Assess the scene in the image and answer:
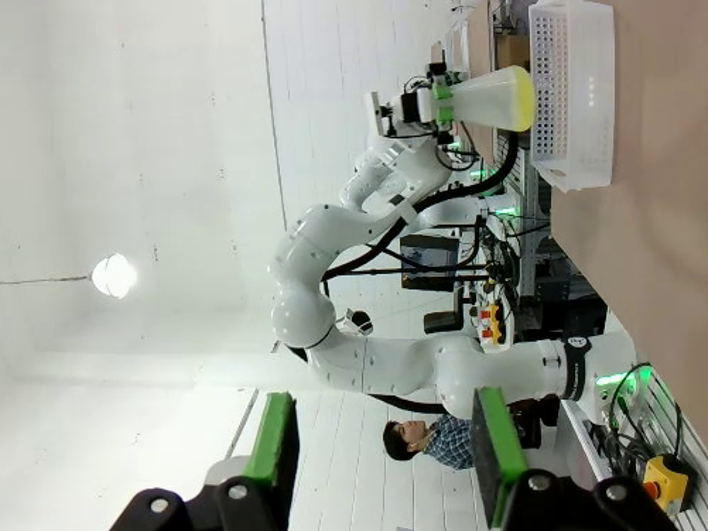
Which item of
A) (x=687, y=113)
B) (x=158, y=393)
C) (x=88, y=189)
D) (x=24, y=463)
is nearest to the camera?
(x=687, y=113)

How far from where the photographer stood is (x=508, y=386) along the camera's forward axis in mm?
876

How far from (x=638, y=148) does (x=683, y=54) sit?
0.166m

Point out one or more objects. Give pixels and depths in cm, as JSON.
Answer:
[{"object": "flask", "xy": [496, 99], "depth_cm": 73.6}]

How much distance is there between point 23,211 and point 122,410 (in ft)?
6.882

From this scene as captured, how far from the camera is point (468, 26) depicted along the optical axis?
74.68 inches

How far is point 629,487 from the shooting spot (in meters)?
0.092

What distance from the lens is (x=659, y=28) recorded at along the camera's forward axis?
1.543ft

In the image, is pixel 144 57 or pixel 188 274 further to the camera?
pixel 188 274

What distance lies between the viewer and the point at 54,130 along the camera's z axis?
4105mm

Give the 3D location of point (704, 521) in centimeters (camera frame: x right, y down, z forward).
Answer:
(52.4, 38.1, 56.2)

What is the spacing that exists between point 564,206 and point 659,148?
0.396 metres

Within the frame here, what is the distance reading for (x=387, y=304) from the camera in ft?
14.702

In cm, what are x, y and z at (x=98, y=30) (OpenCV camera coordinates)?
(-230.2, -212.3, 384.1)

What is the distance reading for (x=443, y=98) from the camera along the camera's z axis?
2.541ft

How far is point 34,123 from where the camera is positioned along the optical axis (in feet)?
12.759

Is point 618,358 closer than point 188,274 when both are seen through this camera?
Yes

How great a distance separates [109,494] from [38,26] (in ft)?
13.360
